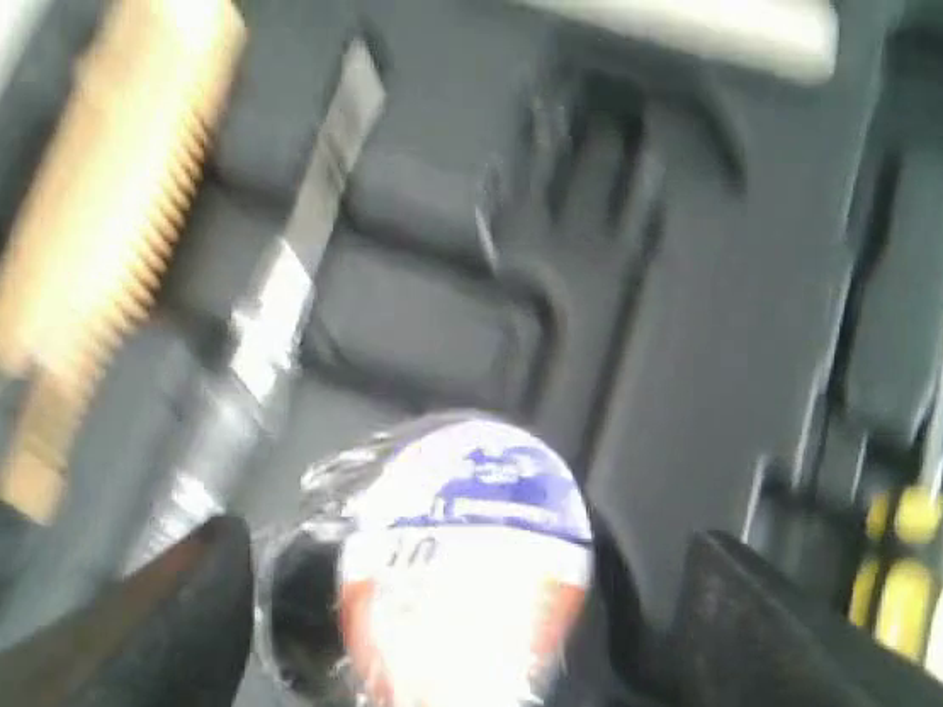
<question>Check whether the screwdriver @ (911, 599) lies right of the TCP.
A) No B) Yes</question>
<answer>B</answer>
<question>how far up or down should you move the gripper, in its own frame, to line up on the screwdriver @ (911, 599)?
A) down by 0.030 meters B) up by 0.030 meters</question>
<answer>A</answer>
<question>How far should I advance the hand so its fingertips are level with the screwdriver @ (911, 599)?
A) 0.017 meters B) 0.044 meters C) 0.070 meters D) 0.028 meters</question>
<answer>B</answer>
